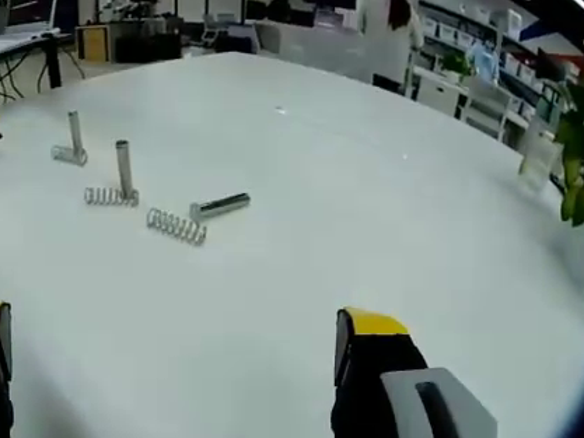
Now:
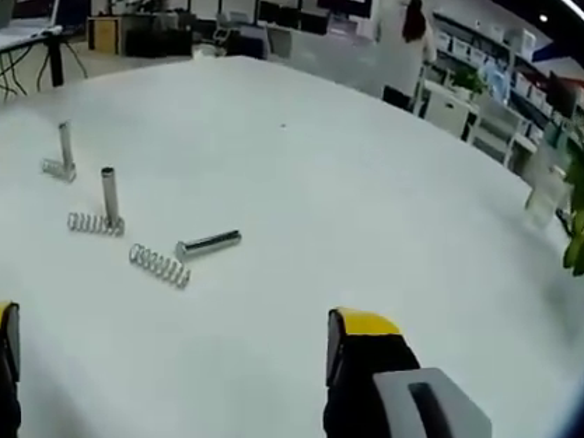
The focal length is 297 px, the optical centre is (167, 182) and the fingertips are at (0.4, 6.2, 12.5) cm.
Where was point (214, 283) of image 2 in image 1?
[229, 243]
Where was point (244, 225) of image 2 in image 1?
[251, 190]
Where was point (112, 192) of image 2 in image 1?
[126, 164]
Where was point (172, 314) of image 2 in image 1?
[186, 279]
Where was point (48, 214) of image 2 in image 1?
[62, 194]
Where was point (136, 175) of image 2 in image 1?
[147, 156]
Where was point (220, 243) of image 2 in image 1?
[232, 204]
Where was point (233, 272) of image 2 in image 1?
[246, 229]
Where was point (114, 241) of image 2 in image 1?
[130, 210]
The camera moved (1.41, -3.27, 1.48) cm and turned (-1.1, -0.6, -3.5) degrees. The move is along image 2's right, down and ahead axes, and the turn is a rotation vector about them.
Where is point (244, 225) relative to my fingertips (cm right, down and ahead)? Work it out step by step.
Match in image 1: (251, 190)
Lens distortion: small
Without the rotation = (251, 190) rotated by (1.1, 0.6, 3.5) degrees = (254, 190)
Disparity in y = 190 - 225 = -35 px
Pixels from centre = 190 - 182 = 8 px
Depth = (focal length * move down - pixels from centre * move ahead) / disparity = (297 * (-3.27) - 8 * 1.48) / (-35) = (-971.19 - 11.84) / (-35) = -983.03 / (-35) = 28.1 cm
Right of the camera ~ 7.5 cm
Down from the camera ~ 4.3 cm
Offset = (right, down, depth) - fingertips = (7.5, 4.3, 28.1) - (0.4, 6.2, 12.5) = (7.1, -1.9, 15.6) cm
Between the fingers? no
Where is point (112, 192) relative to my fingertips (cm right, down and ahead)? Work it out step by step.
Match in image 1: (126, 164)
Lens distortion: small
Without the rotation = (126, 164) rotated by (1.1, 0.6, 3.5) degrees = (130, 156)
Disparity in y = 156 - 192 = -36 px
Pixels from centre = 156 - 182 = -26 px
Depth = (focal length * move down - pixels from centre * move ahead) / disparity = (297 * (-3.27) - (-26) * 1.48) / (-36) = (-971.19 - (-38.48)) / (-36) = -932.71 / (-36) = 25.9 cm
Right of the camera = (x - centre x) * depth / focal length = (112 - 167) * 25.9 / 297 = -4.8 cm
Down from the camera = (y - centre y) * depth / focal length = (192 - 182) * 25.9 / 297 = 0.9 cm
Offset = (right, down, depth) - fingertips = (-4.8, 0.9, 25.9) - (0.4, 6.2, 12.5) = (-5.2, -5.3, 13.4) cm
Between the fingers? no
